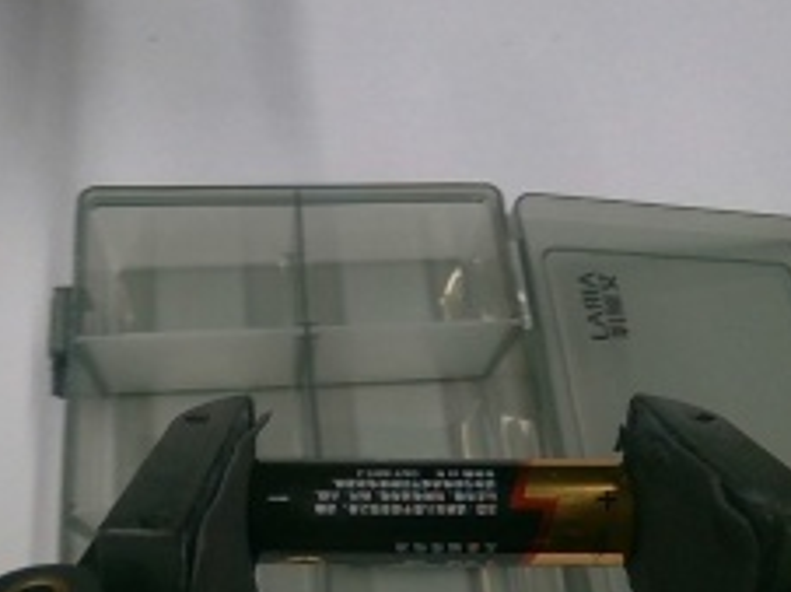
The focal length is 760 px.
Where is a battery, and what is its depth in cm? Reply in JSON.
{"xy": [341, 513], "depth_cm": 8.6}
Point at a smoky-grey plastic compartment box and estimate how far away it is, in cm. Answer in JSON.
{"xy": [439, 324], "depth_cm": 22.2}
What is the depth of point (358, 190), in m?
0.235
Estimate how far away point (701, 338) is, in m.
0.270
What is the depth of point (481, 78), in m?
0.311
